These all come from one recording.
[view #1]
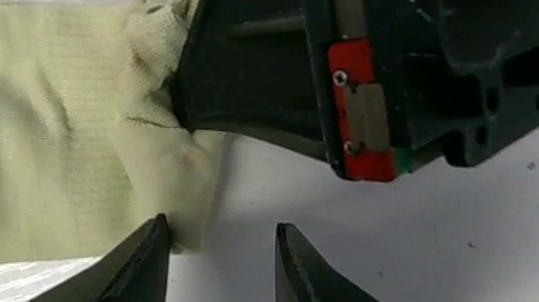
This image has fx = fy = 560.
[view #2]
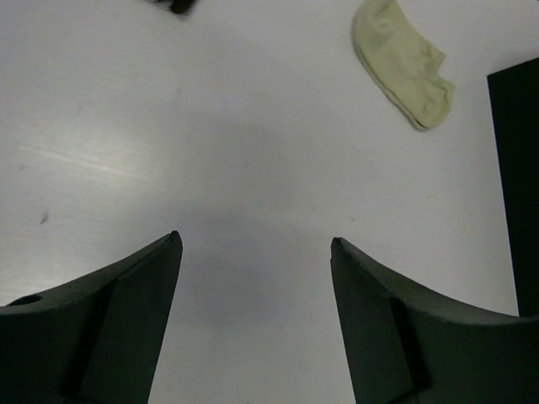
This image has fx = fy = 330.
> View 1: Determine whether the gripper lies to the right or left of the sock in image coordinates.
Right.
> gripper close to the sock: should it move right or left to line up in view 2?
Right.
